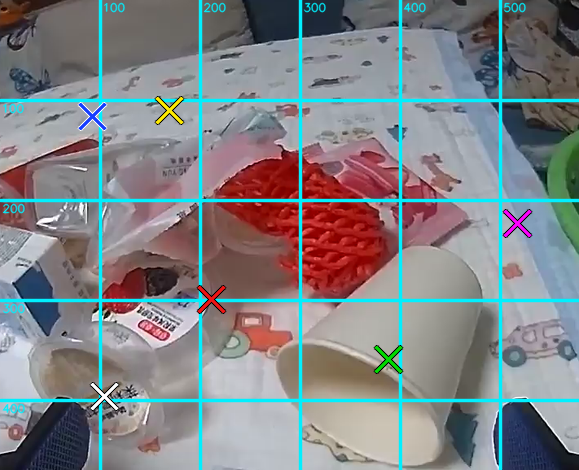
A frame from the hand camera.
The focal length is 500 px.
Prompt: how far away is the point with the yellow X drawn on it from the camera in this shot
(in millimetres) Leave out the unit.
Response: 557

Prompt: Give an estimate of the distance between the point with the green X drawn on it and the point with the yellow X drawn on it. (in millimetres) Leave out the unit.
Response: 463

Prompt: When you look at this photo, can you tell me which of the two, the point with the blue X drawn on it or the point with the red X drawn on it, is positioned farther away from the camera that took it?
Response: point with the blue X drawn on it

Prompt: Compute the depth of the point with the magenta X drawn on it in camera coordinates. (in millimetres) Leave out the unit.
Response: 310

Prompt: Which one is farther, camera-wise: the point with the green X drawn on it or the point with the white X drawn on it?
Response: point with the white X drawn on it

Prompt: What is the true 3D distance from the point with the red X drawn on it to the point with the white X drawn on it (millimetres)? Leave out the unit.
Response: 84

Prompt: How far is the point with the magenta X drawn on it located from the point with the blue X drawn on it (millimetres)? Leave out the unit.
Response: 510

